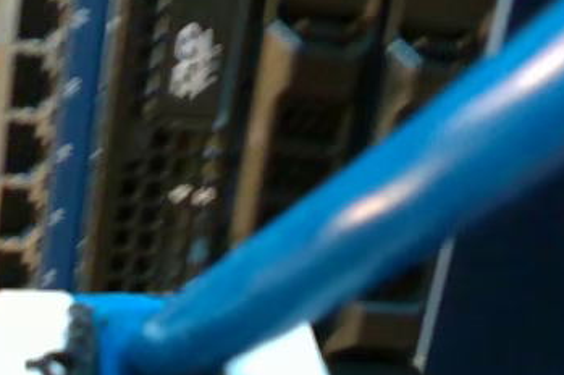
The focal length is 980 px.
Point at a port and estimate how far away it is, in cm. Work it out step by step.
Position in the image: (18, 214)
Endpoints: (16, 189), (16, 236)
Size in the image = 236 - 189 = 47 px
Actual size ≈ 1.1 cm
Depth = focal length × actual size / size in the image = 980 × 1.1 / 47 = 22.9 cm
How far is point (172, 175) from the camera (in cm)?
22.0
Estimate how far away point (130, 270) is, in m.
0.226
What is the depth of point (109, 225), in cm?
22.1
